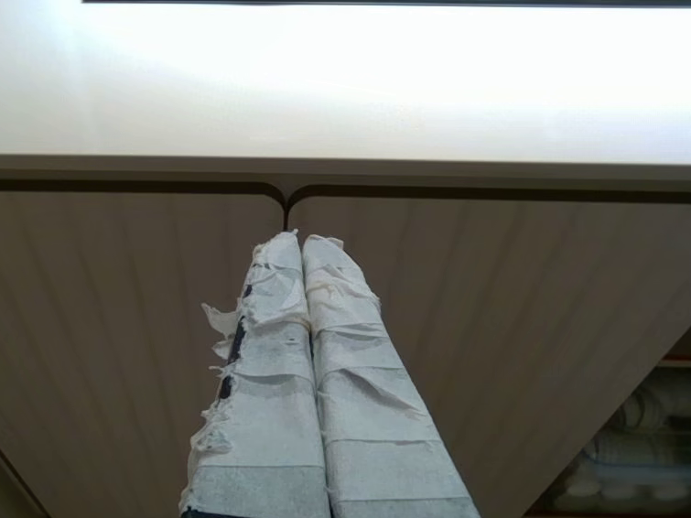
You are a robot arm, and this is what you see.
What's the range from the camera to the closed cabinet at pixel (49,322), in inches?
Approx. 23.3 inches.
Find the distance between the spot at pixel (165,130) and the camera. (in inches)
Approx. 19.1 inches.
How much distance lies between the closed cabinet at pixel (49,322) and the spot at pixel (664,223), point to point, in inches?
Approx. 23.1 inches.
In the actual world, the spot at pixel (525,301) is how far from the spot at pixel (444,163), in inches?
Approx. 7.7 inches.
